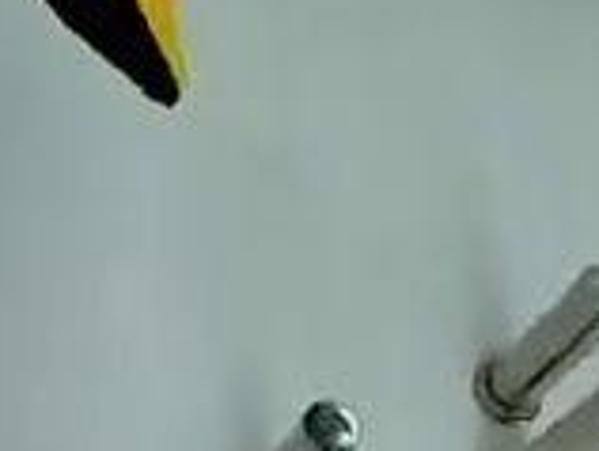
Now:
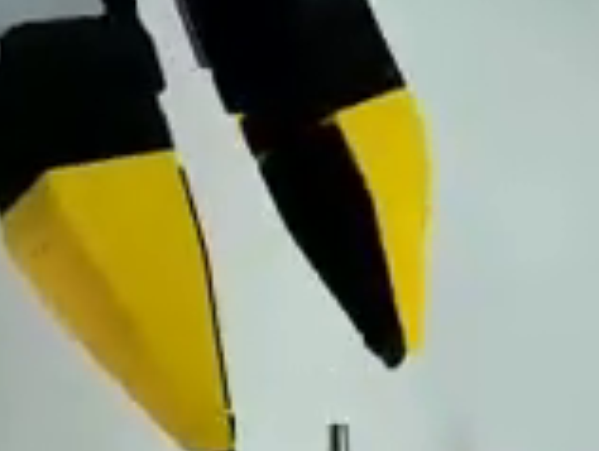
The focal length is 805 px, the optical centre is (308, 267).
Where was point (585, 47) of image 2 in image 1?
out of view
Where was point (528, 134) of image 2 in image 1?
[338, 71]
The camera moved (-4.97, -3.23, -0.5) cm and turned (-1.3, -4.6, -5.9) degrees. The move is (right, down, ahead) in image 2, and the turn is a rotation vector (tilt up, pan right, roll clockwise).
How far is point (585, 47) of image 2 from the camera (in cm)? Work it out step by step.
Same point in image 1: out of view, so can't triangulate
Estimated depth ≈ 42.0 cm
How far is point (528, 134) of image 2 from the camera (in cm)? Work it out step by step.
Same point in image 1: (338, 71)
Lens distortion: too large to triangulate
Estimated depth ≈ 35.7 cm
